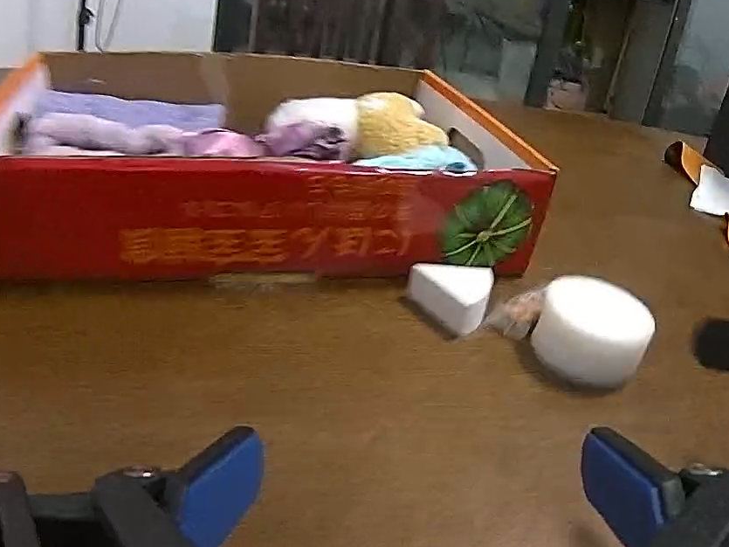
Splitting the photo down the middle, which half would be wrong to throw away if the white foam cylinder seen at x=591, y=333 is needed, right or left?
1) left
2) right
2

A curtain drawn sideways across the camera's view hides the white foam cylinder seen at x=591, y=333 sooner than the white foam wedge. Was it drawn from the left or right?
1) left
2) right
2

Suppose the image is mirrored top-to-bottom; is the white foam cylinder seen at x=591, y=333 then positioned lower in it than the yellow plush?
1) yes
2) no
2

Suppose you skip the yellow plush except when it is farther from the camera than the white foam cylinder seen at x=591, y=333. Do you skip the yellow plush?
1) no
2) yes
1

If you ran np.fliplr on the photo, which side would the red cardboard box seen at x=253, y=219 appear on, right or left?
1) left
2) right
2

In a depth map from this camera where larger values mean farther, would the white foam cylinder seen at x=591, y=333 have a larger value than the yellow plush?
1) no
2) yes
1

